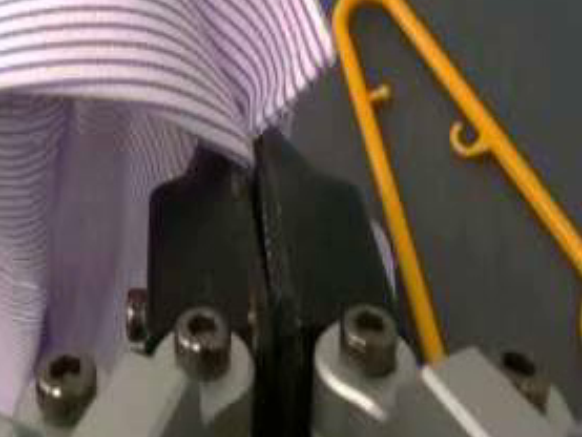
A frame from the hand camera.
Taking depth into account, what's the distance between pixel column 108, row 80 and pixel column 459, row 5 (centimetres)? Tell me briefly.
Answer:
About 45.4 cm, straight-line.
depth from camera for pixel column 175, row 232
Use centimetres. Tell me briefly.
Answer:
About 10.9 cm.
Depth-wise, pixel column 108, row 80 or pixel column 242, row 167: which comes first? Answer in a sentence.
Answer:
Pixel column 108, row 80 is in front.
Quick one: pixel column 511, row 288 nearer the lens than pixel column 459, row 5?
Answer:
Yes
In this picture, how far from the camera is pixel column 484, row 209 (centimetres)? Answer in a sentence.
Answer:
Pixel column 484, row 209 sits about 44.2 cm away.
